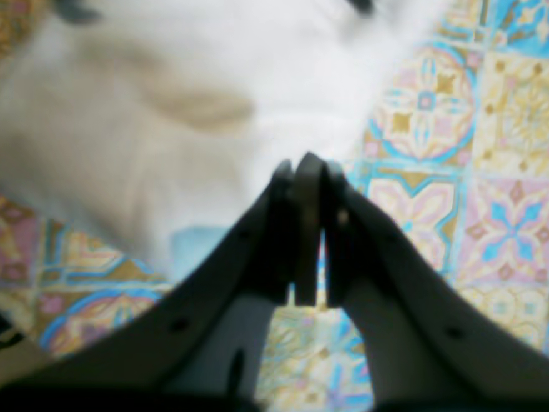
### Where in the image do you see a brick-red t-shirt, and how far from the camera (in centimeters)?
No brick-red t-shirt visible.

### what is distance of the blurred T-shirt near (163, 105) to the camera
Use centimeters.
21.2

